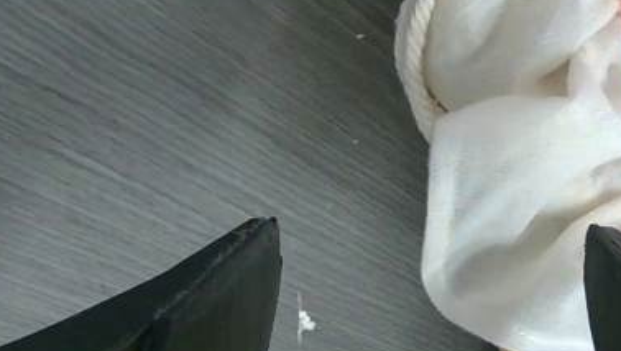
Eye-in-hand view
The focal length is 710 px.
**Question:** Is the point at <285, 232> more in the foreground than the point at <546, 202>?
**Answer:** no

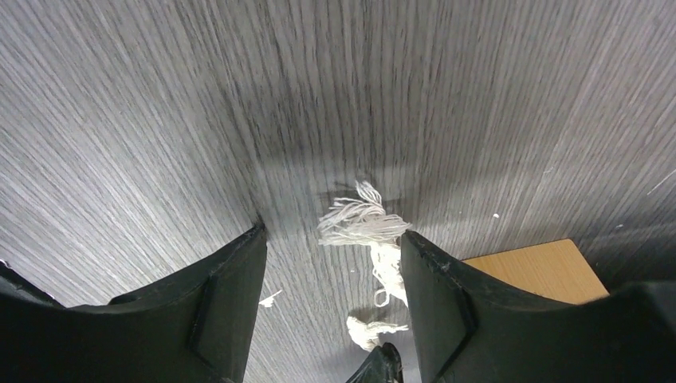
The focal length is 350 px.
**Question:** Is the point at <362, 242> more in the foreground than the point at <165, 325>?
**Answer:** no

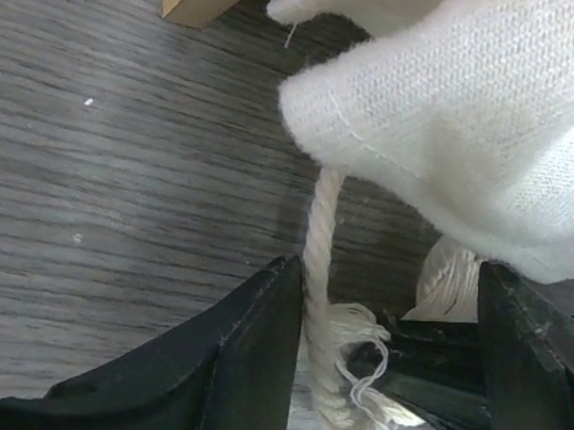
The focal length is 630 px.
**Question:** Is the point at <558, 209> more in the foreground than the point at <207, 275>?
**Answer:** yes

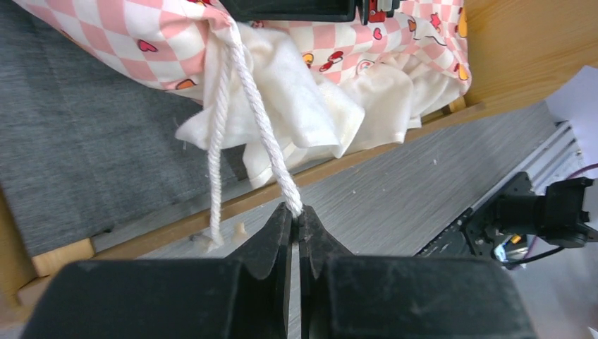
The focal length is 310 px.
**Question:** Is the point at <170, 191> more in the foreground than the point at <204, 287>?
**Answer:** no

